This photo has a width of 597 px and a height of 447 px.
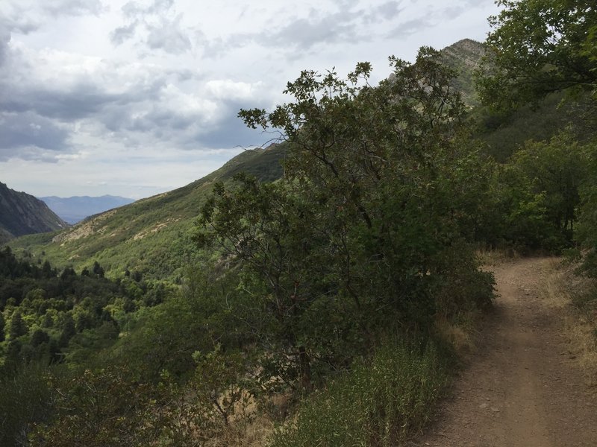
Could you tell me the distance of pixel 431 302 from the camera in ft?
26.1

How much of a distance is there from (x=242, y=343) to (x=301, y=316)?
11.4m

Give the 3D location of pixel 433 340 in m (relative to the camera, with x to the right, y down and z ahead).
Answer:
(2.63, 2.29, 7.54)

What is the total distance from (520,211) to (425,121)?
38.7 feet

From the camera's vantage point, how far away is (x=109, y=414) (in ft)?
27.7

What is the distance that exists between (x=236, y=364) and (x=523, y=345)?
648cm

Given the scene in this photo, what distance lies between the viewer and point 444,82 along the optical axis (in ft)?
35.1

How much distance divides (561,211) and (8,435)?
33.8 metres

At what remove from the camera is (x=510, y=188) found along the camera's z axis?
64.6 feet

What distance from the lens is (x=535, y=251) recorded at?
19.3 metres

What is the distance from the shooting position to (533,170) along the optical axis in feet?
69.5

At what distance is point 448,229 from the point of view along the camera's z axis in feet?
29.4

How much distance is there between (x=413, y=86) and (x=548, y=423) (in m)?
8.38

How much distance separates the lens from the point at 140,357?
23047 mm

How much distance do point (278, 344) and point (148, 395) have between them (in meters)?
3.51

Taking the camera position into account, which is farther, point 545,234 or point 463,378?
point 545,234

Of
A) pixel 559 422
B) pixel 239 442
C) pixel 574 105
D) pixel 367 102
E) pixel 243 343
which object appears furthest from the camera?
pixel 243 343

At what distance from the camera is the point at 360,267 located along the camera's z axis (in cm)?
770

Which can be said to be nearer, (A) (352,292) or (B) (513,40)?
(A) (352,292)

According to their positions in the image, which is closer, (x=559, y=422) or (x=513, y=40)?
(x=559, y=422)

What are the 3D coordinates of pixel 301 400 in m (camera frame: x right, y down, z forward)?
(0.05, 3.10, 6.78)

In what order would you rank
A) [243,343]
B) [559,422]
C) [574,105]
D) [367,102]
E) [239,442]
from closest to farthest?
1. [559,422]
2. [239,442]
3. [367,102]
4. [574,105]
5. [243,343]

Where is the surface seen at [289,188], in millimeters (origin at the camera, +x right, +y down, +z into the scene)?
(-183, -739, 8250)
